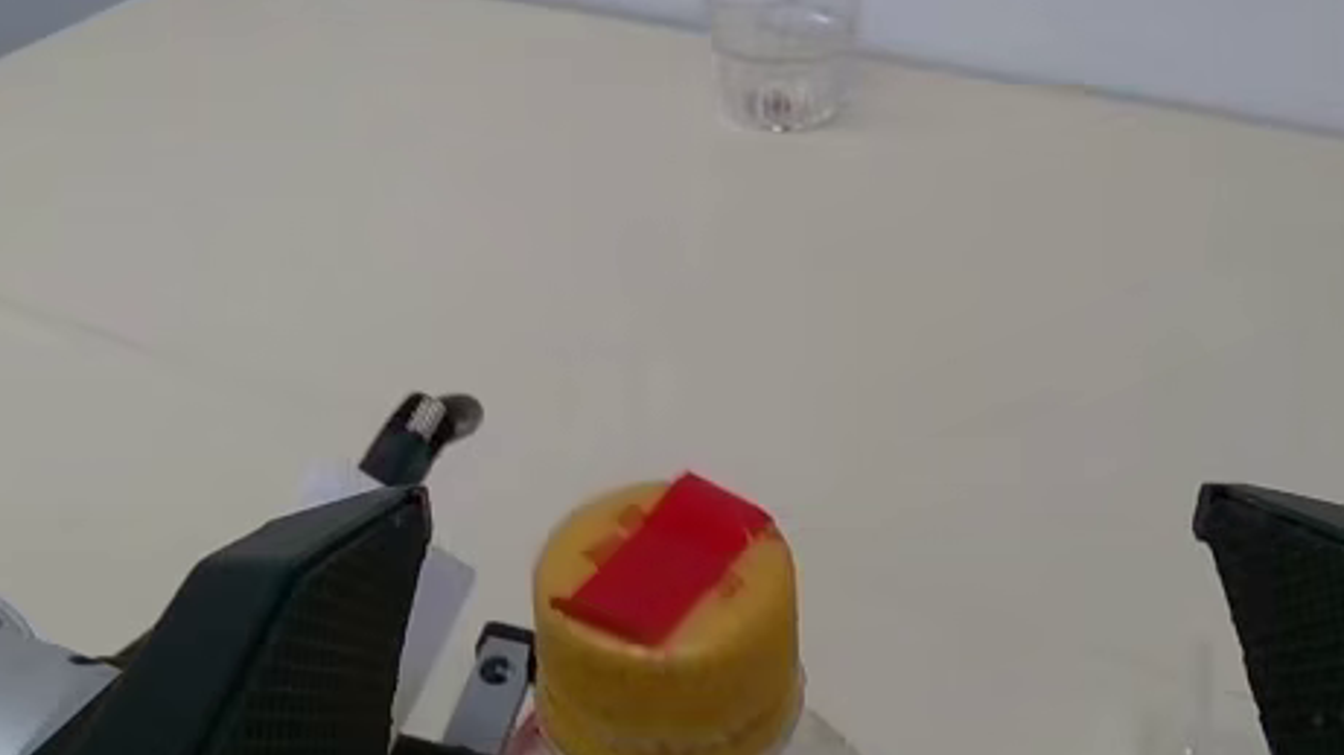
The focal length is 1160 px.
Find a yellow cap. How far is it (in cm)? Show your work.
Location: (663, 622)
Edges: (534, 636), (797, 636)
Apparent span = 797 - 534 = 263 px
Actual span ≈ 2.5 cm
Depth = focal length * actual span / apparent span = 1160 * 2.5 / 263 = 11.0 cm
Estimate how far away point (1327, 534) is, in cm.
8.5
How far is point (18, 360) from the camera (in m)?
0.493
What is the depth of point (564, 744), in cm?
11.7
